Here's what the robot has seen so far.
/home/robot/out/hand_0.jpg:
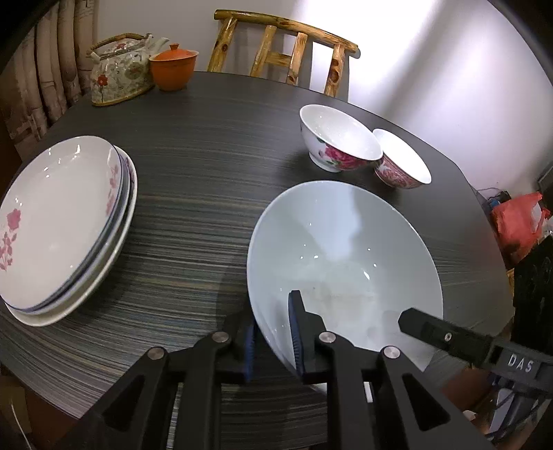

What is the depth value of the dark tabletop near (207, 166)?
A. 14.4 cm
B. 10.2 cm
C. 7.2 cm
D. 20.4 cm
D
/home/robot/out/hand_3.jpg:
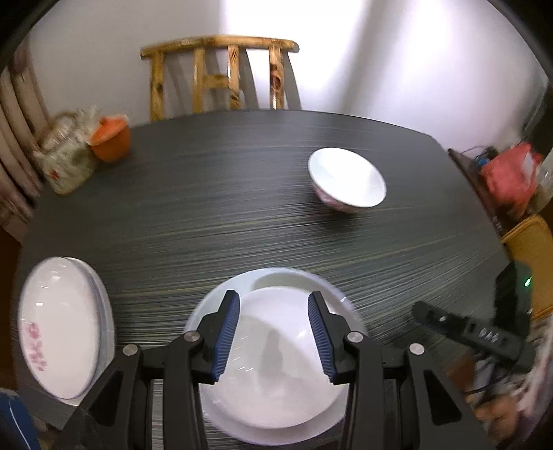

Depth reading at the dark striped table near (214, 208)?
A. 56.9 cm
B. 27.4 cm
B
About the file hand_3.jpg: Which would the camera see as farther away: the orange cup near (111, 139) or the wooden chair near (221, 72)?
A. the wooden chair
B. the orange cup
A
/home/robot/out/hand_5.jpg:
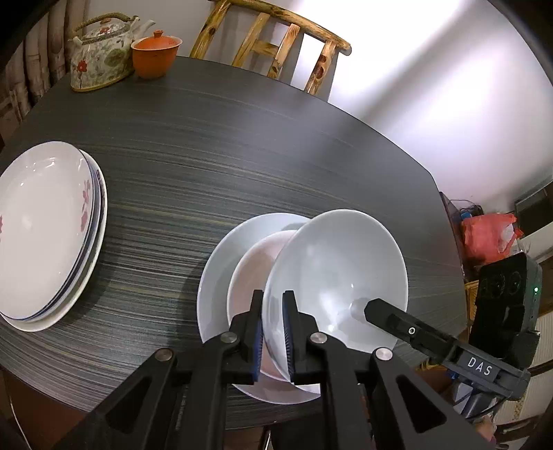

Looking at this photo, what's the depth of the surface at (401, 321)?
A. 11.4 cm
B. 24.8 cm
A
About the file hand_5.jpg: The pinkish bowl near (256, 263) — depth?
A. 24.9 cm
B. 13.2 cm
B
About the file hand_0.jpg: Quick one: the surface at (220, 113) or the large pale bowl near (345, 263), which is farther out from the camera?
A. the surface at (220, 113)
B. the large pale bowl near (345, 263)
A
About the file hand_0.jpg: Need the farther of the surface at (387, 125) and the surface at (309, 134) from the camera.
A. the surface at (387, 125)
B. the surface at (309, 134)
A
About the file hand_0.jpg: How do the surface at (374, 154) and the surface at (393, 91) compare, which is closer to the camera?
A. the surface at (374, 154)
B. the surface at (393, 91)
A
